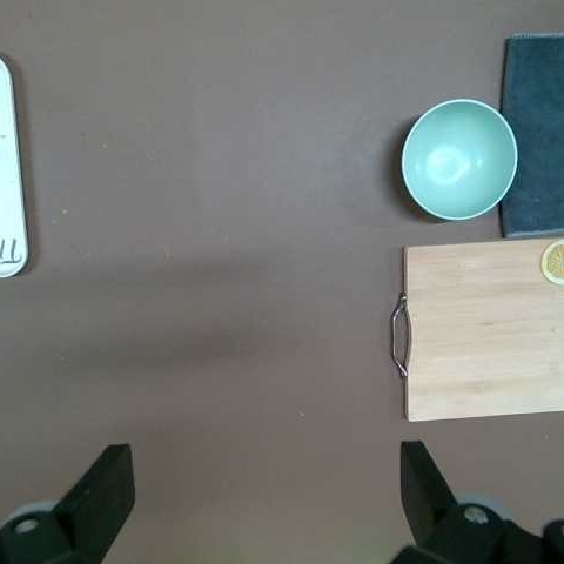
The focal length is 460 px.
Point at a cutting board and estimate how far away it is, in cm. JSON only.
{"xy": [496, 331], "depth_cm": 58.9}
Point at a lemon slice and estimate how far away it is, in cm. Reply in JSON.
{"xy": [563, 259], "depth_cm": 57.3}
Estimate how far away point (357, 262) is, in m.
0.578
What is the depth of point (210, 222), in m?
0.563
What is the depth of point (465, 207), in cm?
54.0
